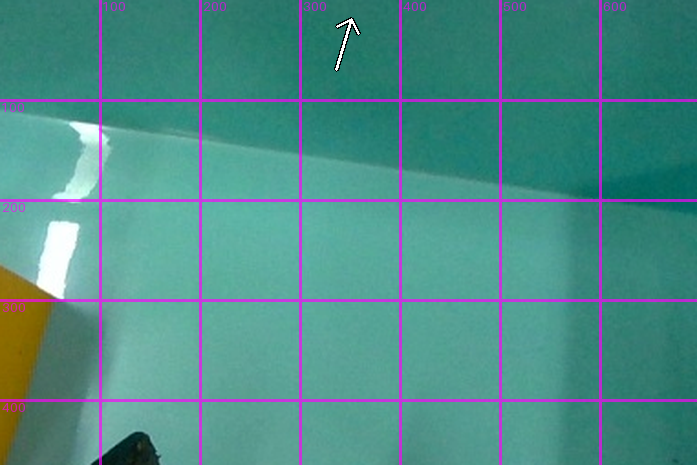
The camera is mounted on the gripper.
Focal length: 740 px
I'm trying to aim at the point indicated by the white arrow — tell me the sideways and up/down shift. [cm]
1.9 centimeters to the left, then 4.2 centimeters up.
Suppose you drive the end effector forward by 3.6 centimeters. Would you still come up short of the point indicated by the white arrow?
Yes.
